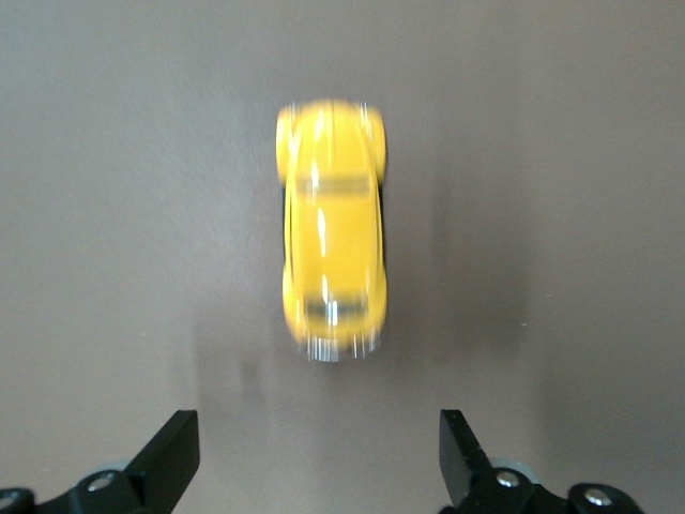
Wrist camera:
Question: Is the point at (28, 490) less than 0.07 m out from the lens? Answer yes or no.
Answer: no

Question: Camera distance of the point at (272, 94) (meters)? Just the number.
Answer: 0.191

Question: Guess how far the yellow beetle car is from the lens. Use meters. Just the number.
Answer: 0.150

